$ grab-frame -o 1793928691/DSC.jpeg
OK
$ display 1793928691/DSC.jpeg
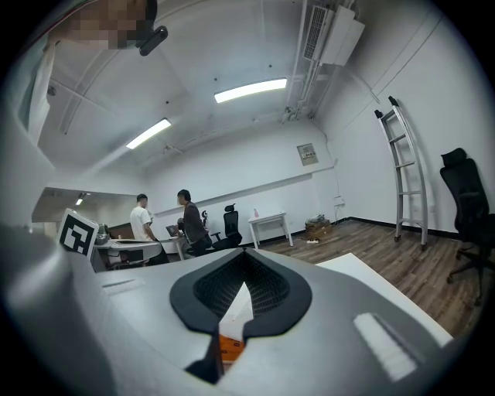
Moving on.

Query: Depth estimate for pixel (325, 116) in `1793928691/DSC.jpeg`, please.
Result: 6.5 ft
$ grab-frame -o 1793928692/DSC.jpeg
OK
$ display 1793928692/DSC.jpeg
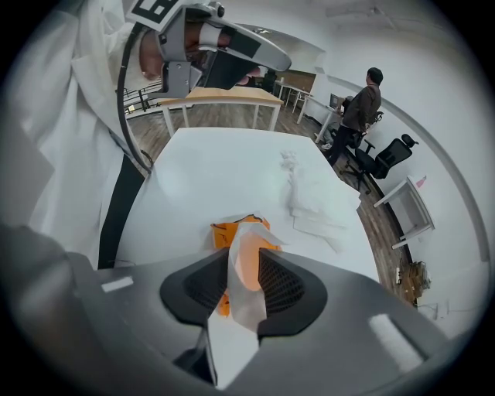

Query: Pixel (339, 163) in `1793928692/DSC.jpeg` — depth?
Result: 5.4 ft
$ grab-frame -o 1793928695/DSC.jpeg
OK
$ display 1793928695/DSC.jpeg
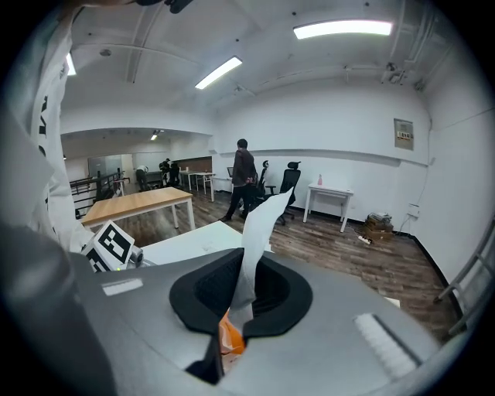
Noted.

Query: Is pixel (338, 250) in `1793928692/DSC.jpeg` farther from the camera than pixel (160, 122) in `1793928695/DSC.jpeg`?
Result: no
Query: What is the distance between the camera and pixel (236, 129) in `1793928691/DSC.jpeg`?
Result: 8.3 ft
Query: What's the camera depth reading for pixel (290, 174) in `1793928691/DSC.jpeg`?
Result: 7.9 ft
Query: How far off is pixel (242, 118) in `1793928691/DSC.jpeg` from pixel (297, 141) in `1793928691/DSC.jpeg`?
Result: 4.4 ft
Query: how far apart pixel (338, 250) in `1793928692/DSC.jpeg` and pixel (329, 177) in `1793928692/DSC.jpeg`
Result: 0.6 ft
